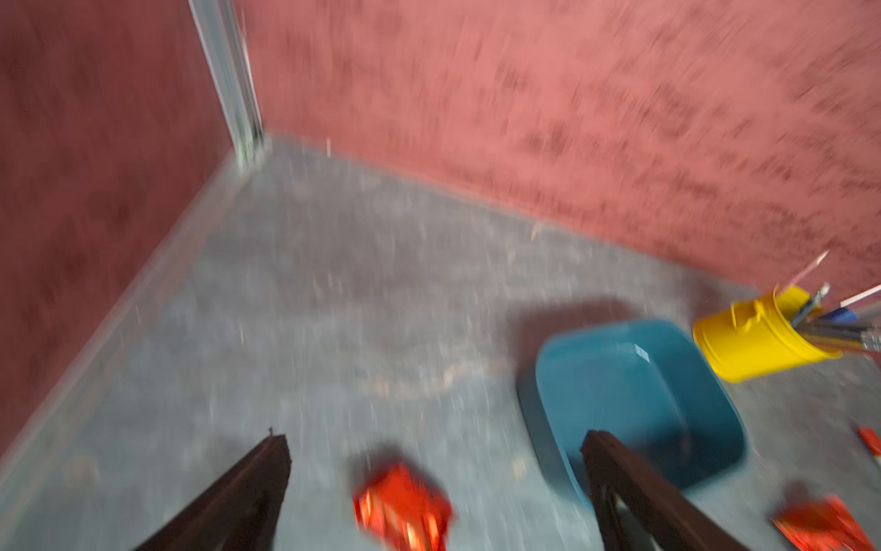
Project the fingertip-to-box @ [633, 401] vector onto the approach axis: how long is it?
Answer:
8.7 inches
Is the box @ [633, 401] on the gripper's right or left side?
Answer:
right
